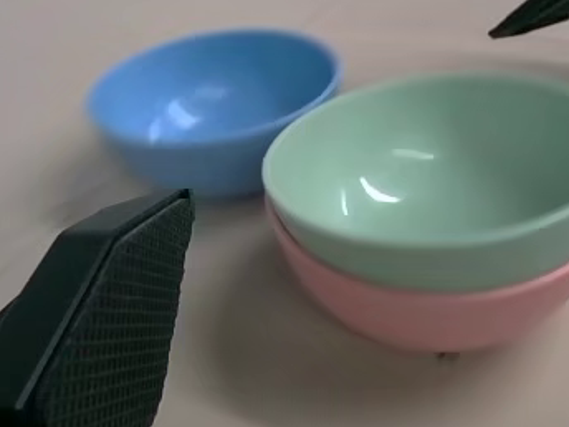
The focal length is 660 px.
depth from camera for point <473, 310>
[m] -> 0.21 metres.
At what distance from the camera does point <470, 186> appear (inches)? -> 12 inches.
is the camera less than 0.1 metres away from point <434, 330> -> No.
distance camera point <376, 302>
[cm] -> 22 centimetres.
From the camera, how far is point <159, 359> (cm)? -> 9 centimetres.
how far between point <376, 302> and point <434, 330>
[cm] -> 2 centimetres.
